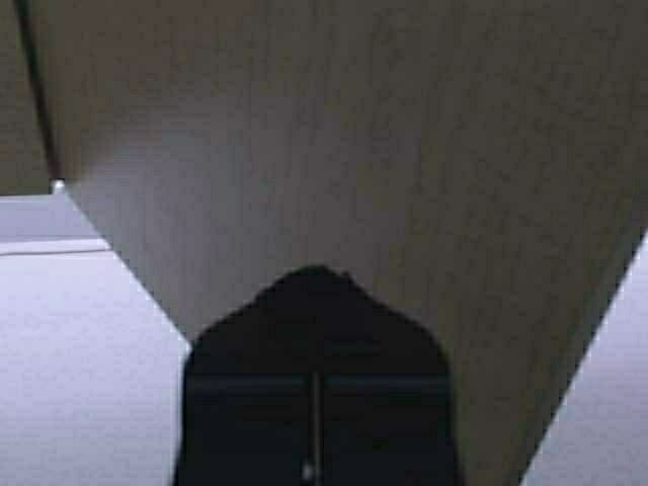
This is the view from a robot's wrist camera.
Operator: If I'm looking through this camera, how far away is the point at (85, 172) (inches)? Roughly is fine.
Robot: About 18 inches.
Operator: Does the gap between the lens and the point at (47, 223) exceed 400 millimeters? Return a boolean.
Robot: True
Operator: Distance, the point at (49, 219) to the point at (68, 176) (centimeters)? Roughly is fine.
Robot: About 37 centimeters.
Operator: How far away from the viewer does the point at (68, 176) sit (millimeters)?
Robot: About 515 millimeters.
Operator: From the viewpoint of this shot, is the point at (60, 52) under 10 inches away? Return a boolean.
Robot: False
